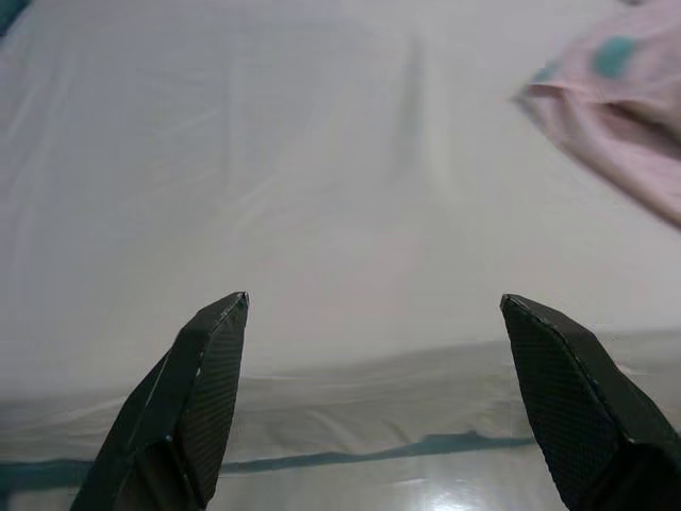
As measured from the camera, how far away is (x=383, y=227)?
445 millimetres

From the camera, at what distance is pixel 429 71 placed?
0.597 m

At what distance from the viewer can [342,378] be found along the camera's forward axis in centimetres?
37.5

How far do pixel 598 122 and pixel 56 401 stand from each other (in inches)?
23.69

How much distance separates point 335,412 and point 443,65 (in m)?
0.478

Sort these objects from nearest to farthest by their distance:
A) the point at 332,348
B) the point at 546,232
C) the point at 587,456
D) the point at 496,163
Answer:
the point at 587,456 → the point at 332,348 → the point at 546,232 → the point at 496,163

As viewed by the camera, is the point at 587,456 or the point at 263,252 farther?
the point at 263,252

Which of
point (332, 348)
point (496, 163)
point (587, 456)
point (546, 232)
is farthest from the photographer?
point (496, 163)

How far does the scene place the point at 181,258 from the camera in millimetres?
442

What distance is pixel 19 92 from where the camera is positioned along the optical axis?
2.084ft

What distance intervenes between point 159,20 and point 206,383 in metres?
0.875

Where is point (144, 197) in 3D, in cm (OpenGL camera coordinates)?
(-21.9, 6.5, -49.3)

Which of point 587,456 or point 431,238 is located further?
point 431,238

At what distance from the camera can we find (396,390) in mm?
380

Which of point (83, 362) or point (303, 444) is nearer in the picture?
point (83, 362)

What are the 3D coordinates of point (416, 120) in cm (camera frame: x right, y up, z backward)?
(9.4, 16.3, -53.3)

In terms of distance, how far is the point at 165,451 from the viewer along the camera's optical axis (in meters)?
0.067

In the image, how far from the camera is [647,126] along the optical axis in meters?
0.480

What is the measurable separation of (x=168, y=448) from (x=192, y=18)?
2.831 ft

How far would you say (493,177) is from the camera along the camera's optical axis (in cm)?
47.5

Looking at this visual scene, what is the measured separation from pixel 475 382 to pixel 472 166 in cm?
23.5

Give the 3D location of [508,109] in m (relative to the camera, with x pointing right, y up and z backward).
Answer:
(0.209, 0.180, -0.541)

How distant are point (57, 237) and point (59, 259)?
0.030 m
